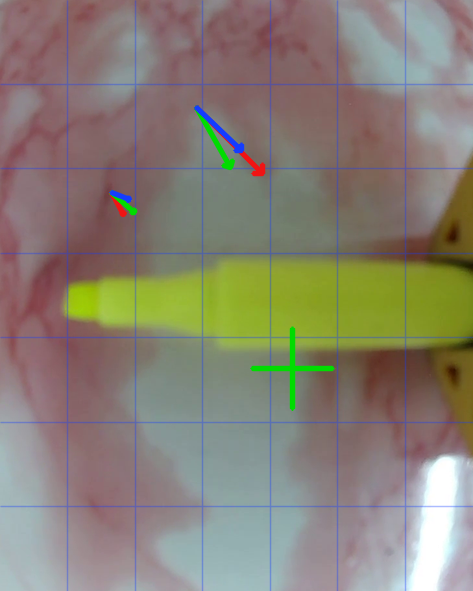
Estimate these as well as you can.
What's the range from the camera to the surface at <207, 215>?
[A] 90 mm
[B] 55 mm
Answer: A
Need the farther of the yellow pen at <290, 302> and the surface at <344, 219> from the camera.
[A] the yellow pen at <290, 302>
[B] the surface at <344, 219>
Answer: B
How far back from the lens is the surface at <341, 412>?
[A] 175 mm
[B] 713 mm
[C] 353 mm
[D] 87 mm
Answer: D
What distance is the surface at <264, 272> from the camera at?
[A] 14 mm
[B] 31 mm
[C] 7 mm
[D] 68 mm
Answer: D
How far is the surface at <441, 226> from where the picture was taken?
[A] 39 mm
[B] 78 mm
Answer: B
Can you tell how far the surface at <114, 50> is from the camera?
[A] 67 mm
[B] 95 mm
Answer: B
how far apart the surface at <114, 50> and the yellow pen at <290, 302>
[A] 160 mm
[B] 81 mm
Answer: B
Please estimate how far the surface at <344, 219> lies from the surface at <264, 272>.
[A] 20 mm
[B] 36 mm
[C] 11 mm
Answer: B
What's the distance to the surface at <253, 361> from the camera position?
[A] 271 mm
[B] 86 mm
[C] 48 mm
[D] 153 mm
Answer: B
